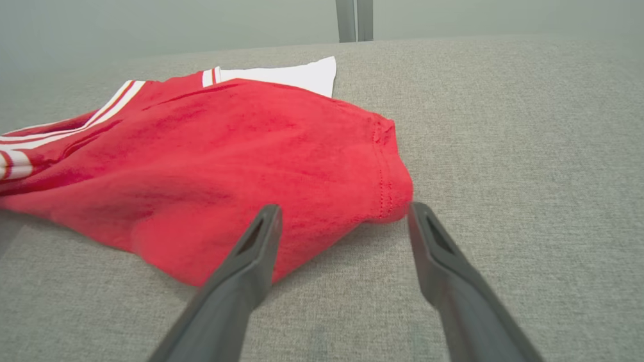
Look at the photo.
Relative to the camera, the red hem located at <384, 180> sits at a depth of 17.2 cm.
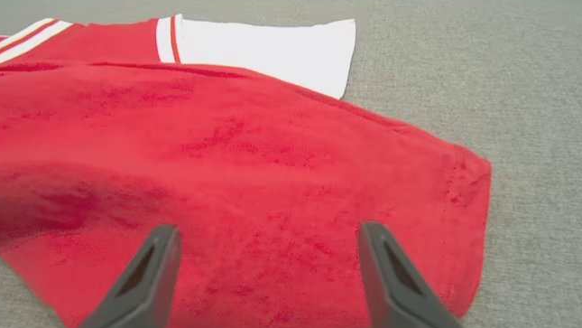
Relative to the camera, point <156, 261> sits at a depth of 9.0 cm.
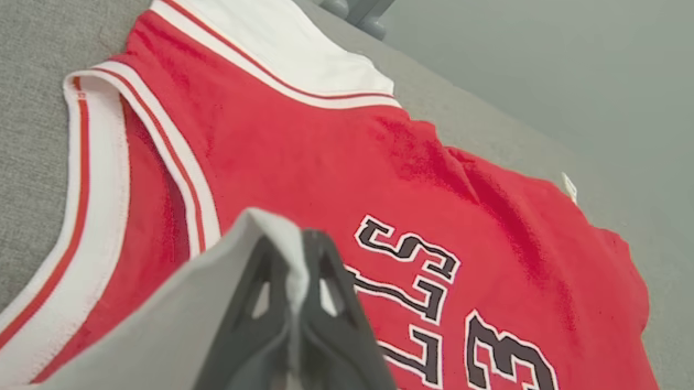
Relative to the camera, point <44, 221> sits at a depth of 18.7 cm.
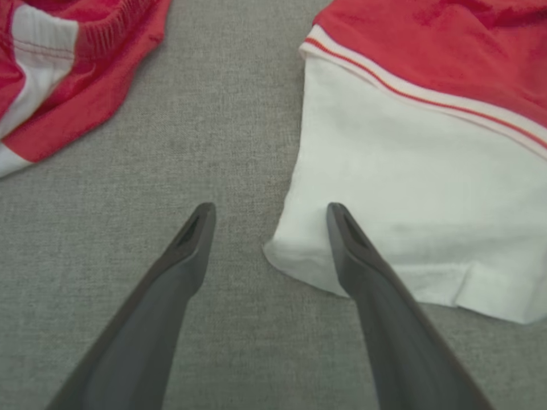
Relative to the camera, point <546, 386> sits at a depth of 11.3 cm.
